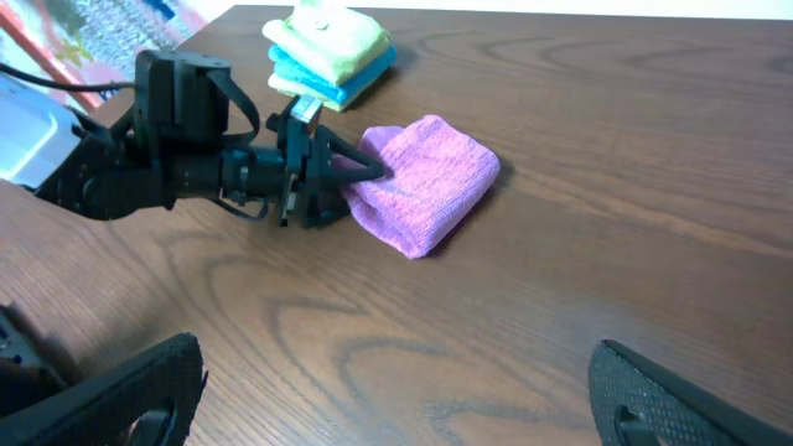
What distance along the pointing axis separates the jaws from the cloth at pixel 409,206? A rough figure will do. 11 in or so.
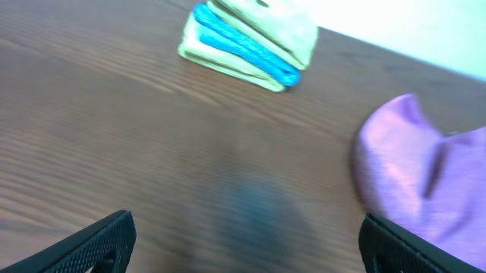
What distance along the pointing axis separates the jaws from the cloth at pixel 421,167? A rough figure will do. 7 in or so.
